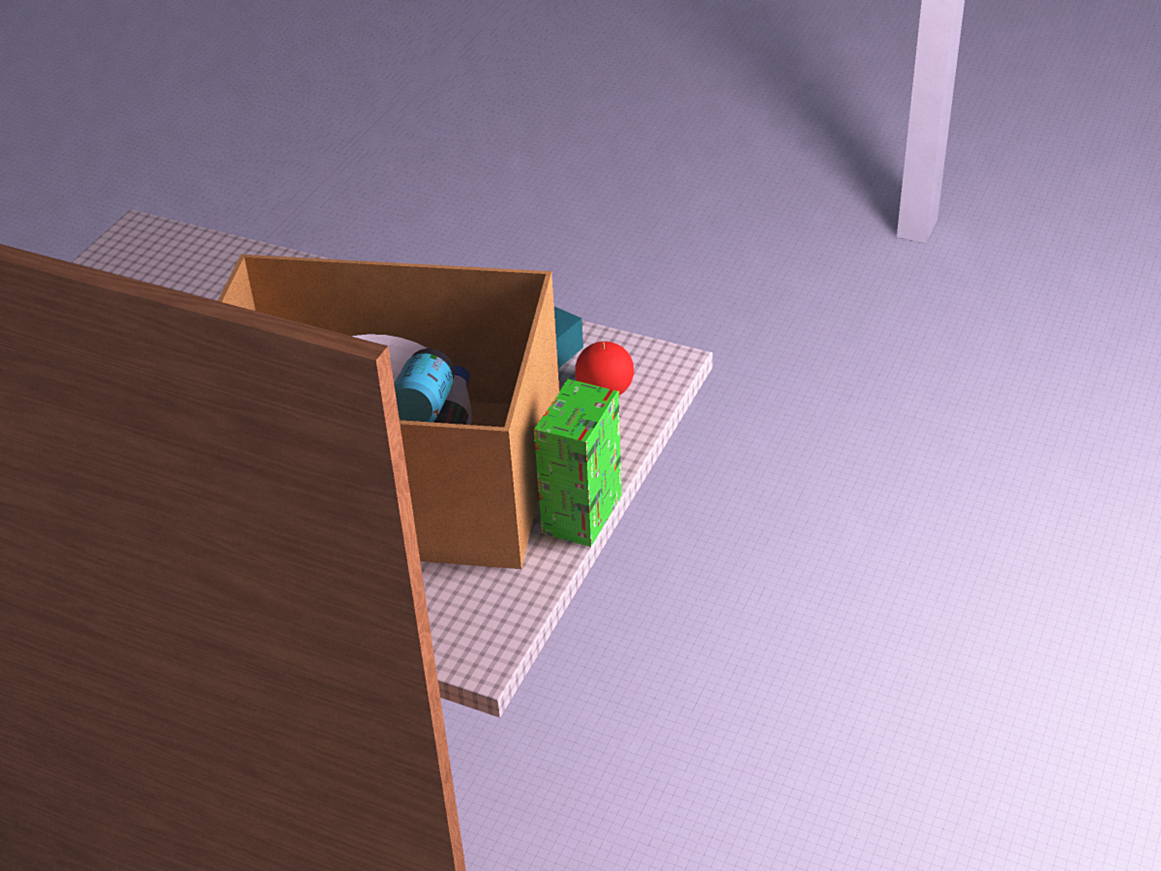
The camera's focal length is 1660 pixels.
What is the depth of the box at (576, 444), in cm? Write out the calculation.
Actual span ≈ 19.7 cm
Opposite edges: (575, 380), (580, 543)
Span in the image = √((580 - 575)² + (543 - 380)²) = 163 px
Depth = focal length · actual span / span in the image = 1660 · 19.7 / 163 = 200.6 cm
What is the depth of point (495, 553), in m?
1.971
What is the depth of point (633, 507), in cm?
303.0
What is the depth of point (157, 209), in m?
3.823
